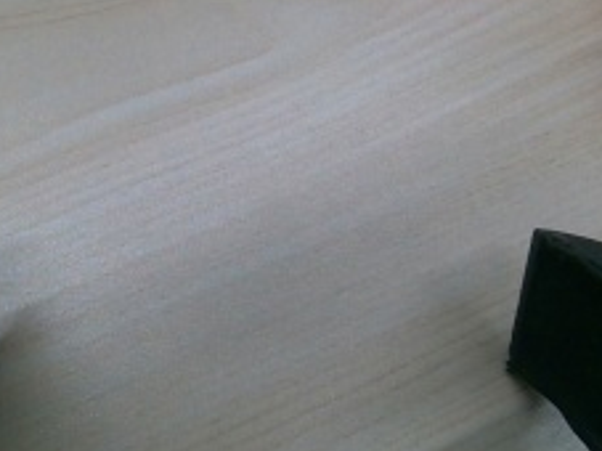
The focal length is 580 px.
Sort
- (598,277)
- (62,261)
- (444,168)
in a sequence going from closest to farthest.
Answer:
(598,277) → (62,261) → (444,168)

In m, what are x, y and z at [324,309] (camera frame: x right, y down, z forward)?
(0.004, 0.015, 0.105)

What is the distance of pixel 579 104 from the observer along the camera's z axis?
13.4 centimetres

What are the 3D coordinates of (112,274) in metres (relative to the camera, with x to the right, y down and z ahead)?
(-0.035, 0.009, 0.102)

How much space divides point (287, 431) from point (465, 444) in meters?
0.028

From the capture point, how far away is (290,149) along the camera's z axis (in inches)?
4.69

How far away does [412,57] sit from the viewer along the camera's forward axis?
0.443ft

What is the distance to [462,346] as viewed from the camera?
4.15 inches

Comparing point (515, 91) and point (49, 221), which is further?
point (515, 91)

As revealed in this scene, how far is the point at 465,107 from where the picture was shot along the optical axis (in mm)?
130

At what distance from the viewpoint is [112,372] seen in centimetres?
9.4

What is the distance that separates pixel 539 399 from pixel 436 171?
0.149 ft

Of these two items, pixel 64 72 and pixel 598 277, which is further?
pixel 64 72

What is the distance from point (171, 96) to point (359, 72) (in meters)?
0.042

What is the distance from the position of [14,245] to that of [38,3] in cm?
6.4

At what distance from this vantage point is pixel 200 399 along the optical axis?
0.094 meters

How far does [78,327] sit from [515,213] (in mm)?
85

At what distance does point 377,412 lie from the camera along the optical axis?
0.321ft

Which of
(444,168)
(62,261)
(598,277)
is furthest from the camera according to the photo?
(444,168)

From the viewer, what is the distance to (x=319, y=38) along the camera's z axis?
13.4 centimetres

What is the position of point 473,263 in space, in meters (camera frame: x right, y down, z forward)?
(0.031, 0.007, 0.113)

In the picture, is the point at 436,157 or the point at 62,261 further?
the point at 436,157
